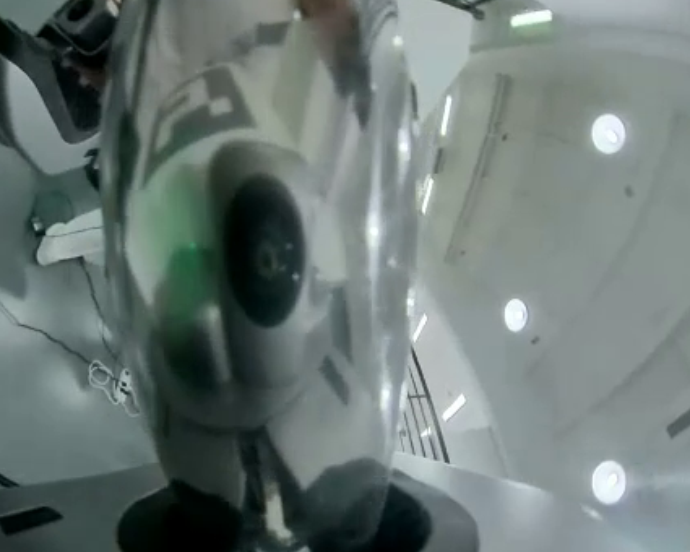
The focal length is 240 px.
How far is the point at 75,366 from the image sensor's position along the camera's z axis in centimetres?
75.9

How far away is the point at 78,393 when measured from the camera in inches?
29.00

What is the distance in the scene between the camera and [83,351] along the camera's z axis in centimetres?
84.1

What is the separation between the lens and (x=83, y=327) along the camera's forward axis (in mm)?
872

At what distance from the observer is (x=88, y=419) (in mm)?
753
